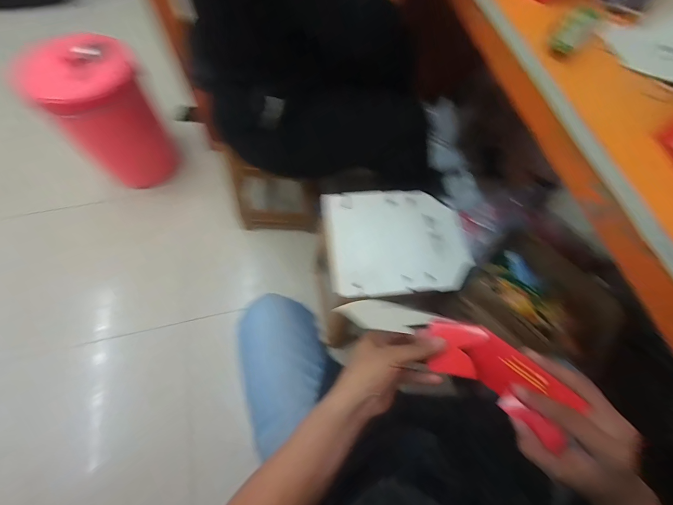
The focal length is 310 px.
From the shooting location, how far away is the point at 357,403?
1.114ft

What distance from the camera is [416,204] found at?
0.892 m

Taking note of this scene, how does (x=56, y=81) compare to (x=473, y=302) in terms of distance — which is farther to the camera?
(x=56, y=81)

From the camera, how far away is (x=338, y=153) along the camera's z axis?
0.916 m

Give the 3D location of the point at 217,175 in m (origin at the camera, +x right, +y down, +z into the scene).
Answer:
(-0.607, -0.392, 1.607)

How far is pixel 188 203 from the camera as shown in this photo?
1.640 metres

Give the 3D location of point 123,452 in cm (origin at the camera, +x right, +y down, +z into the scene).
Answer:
(-93.7, 87.5, 137.9)

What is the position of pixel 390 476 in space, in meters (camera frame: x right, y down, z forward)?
(0.076, 0.314, 0.442)

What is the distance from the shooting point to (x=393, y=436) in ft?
1.674

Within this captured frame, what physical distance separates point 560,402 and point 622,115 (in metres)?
0.480

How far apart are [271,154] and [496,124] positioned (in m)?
0.882

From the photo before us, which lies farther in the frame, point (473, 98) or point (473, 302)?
point (473, 98)

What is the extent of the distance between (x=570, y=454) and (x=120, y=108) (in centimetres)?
157.1

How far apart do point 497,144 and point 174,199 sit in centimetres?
151.9

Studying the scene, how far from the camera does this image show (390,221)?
0.873m

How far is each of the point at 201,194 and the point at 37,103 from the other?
70.0 cm

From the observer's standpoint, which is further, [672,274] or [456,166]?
[456,166]

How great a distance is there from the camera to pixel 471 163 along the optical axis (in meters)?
1.332

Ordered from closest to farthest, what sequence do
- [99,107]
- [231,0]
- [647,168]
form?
[647,168] < [231,0] < [99,107]

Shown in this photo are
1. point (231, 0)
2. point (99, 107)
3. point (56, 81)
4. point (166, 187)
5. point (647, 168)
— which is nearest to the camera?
point (647, 168)

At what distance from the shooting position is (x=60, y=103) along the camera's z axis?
3.418 ft

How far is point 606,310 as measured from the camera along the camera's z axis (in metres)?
0.869

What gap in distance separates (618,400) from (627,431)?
922 millimetres
